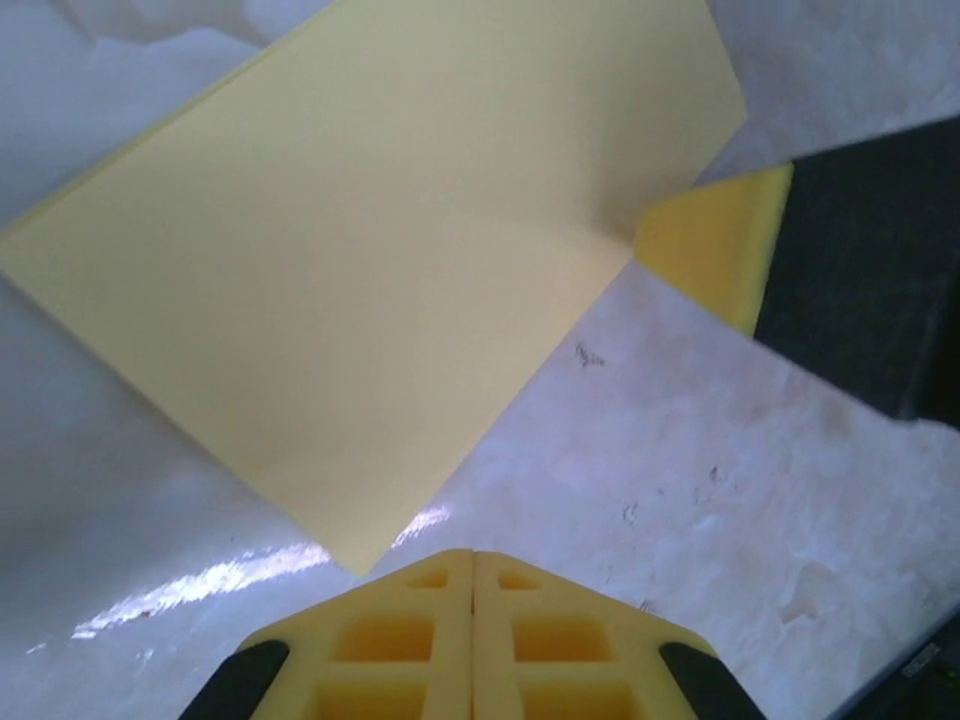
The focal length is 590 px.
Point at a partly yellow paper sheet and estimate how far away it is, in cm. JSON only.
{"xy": [341, 255], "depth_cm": 12.6}
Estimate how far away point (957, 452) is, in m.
0.35
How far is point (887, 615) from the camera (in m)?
0.32
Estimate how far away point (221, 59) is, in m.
0.11
